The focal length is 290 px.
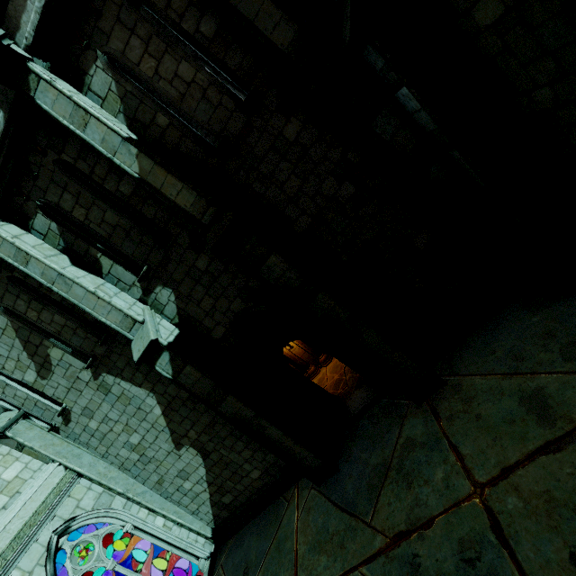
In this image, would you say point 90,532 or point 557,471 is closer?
point 557,471

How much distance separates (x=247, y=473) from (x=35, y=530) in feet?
16.6

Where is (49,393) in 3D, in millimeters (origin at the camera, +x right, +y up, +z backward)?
(-6621, -2930, -7980)

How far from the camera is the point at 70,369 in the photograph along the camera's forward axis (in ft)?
25.1

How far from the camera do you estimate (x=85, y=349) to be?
24.2 ft

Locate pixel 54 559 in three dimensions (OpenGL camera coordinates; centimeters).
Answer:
(-563, -654, -694)

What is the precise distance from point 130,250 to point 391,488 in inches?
280

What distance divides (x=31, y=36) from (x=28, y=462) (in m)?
9.97

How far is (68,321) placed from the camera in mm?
7117

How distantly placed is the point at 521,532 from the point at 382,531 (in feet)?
7.33

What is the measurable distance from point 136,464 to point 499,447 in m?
9.23

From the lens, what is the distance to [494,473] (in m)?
4.10

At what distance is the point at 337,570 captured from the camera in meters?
5.22

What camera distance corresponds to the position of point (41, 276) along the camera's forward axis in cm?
620

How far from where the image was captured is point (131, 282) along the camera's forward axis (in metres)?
6.64

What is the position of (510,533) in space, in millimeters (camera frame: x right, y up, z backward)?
(2766, -3045, -3576)

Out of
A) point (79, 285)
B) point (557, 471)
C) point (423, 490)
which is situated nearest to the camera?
point (557, 471)

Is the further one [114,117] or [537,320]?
[114,117]

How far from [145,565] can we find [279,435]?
5931mm

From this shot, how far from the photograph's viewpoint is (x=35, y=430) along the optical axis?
26.9 ft

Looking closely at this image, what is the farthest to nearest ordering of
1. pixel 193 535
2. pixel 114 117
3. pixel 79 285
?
pixel 193 535
pixel 79 285
pixel 114 117

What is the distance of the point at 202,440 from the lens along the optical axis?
7992 mm

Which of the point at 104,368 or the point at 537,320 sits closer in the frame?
the point at 537,320
